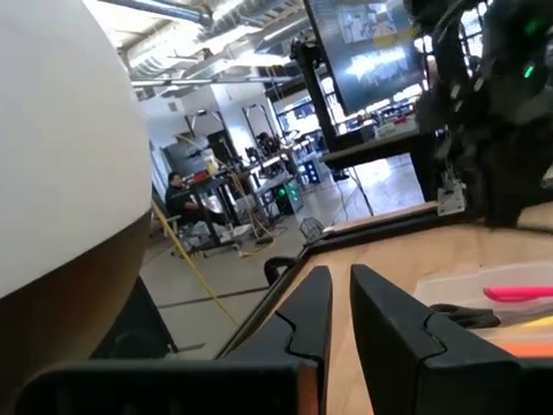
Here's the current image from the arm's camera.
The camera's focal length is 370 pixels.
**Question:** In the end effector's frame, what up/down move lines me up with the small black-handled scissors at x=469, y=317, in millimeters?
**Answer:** Down by 194 mm

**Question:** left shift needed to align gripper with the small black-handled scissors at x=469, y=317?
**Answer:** No

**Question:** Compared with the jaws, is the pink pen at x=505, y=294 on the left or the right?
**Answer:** Right

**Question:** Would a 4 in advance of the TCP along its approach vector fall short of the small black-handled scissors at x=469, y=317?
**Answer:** Yes

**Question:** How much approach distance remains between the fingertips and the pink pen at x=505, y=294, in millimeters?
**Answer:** 275 mm

